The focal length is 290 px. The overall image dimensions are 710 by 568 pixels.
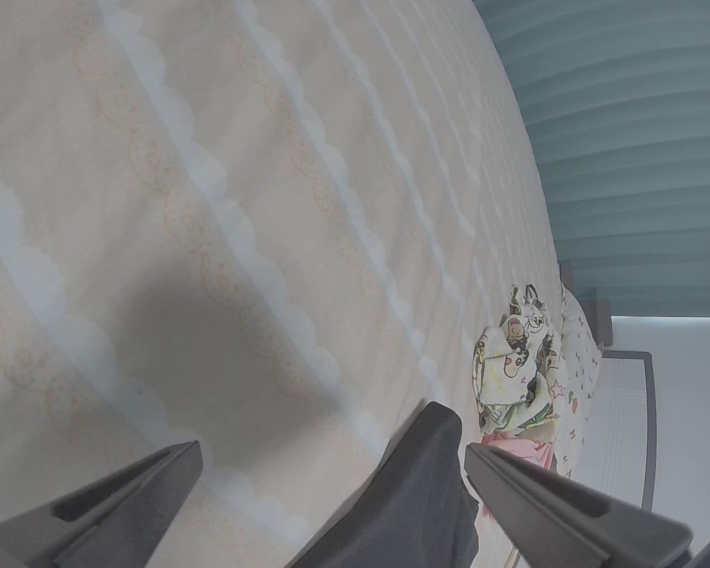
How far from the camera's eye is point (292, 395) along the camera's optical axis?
13.3 centimetres

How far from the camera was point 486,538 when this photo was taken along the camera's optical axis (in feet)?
1.318

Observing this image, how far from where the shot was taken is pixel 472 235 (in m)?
0.315

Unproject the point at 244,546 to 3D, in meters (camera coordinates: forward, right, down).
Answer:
(0.101, -0.052, 0.128)

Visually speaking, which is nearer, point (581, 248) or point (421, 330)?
point (421, 330)

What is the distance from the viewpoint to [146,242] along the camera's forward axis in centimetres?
9.1

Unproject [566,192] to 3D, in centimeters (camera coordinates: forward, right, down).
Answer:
(120.8, 102.4, -45.9)

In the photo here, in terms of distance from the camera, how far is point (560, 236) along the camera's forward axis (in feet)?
4.415

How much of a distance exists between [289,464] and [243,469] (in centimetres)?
2.7

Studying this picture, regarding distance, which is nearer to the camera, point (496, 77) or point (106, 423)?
point (106, 423)

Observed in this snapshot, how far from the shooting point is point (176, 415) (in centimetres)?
9.2

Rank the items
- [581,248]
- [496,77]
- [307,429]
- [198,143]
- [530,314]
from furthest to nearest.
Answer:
[581,248] → [496,77] → [530,314] → [307,429] → [198,143]

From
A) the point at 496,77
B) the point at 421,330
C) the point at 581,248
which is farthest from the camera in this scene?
the point at 581,248

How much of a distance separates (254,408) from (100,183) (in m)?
0.112

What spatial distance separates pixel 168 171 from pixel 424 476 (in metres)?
0.238

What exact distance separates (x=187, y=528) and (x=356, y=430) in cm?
10.9

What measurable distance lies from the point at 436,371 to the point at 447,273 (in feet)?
0.292

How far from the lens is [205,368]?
0.104 metres

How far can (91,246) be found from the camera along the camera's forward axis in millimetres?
76

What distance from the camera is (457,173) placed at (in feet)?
0.986

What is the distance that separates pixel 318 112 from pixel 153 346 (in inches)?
6.00

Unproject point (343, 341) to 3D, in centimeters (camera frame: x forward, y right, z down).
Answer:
(16.1, -0.7, 3.3)

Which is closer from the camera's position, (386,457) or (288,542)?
(288,542)
